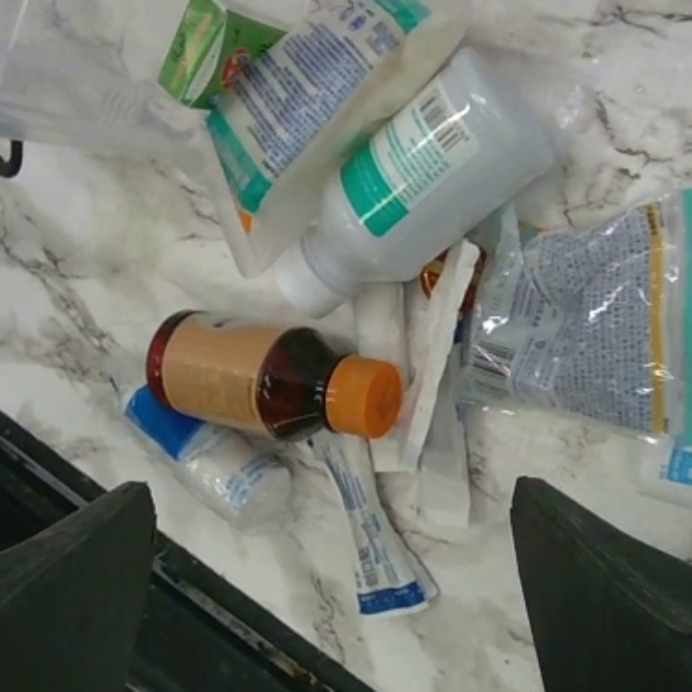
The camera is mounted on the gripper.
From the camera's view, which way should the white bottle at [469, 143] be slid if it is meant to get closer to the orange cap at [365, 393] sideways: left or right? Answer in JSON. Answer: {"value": "left"}
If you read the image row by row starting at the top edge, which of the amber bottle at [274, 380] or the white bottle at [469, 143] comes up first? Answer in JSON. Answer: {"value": "the white bottle"}
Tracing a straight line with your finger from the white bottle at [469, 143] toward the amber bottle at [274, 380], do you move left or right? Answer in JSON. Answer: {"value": "left"}
